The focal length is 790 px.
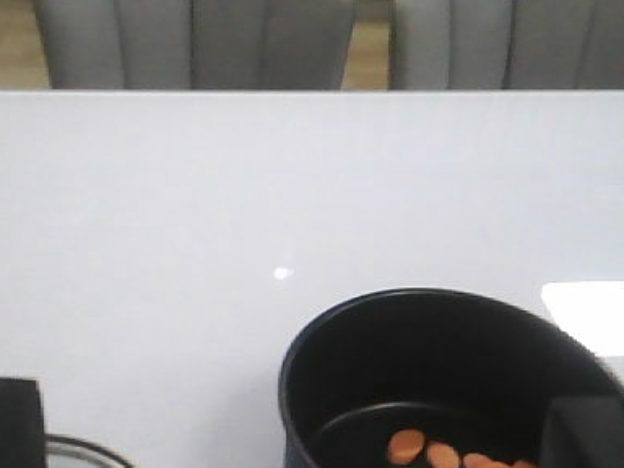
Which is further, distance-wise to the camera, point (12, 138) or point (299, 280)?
point (12, 138)

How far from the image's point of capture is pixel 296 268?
0.605 meters

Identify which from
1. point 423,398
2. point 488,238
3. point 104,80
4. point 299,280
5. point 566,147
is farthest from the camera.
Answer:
point 104,80

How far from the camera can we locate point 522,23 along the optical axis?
134.5 cm

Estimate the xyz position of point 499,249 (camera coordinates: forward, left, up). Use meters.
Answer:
(0.649, -0.152, -0.013)

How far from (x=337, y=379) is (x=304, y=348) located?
0.052 m

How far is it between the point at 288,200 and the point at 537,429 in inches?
12.68

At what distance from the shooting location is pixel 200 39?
1312mm

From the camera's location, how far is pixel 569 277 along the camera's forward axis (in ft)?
2.046

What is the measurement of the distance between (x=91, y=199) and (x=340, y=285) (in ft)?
0.755

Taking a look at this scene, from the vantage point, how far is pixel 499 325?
431 millimetres

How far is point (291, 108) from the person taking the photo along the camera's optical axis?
84.8 cm

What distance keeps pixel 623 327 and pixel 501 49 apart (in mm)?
880

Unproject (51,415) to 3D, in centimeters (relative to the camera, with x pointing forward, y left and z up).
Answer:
(46.3, 15.3, -10.6)

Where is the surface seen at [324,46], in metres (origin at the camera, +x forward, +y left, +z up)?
(1.246, -0.019, 0.291)

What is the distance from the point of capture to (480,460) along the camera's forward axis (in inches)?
17.28

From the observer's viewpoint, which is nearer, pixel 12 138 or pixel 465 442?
pixel 465 442

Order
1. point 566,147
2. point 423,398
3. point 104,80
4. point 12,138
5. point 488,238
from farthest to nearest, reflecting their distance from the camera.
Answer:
point 104,80 > point 566,147 > point 12,138 > point 488,238 > point 423,398

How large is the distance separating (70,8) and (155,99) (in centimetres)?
41.9

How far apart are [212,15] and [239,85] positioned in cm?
11.9

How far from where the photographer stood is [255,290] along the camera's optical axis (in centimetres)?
57.7

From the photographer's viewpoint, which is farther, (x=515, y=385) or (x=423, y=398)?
(x=423, y=398)

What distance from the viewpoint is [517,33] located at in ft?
4.435
